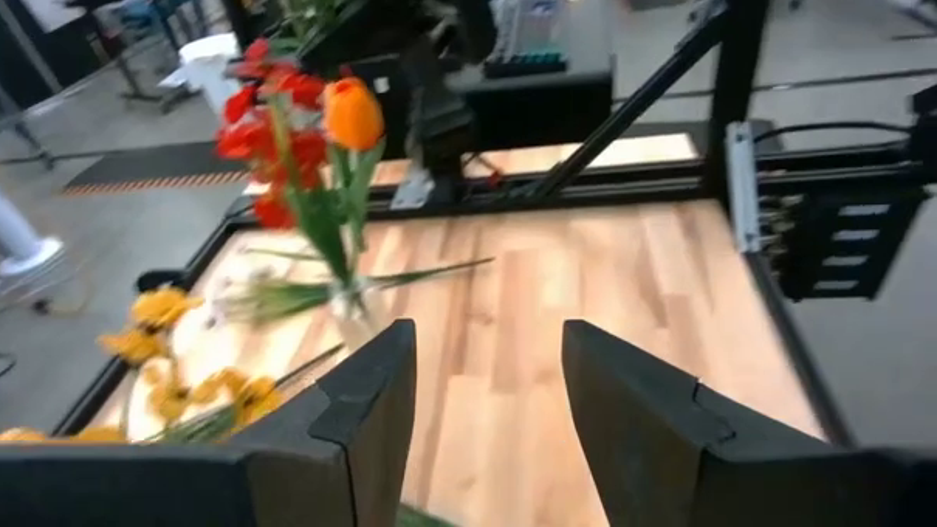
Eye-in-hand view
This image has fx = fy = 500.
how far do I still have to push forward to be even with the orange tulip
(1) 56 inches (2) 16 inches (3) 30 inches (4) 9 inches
4
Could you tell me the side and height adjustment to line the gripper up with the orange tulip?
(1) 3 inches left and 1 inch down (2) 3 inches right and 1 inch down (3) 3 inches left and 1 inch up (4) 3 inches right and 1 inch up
3
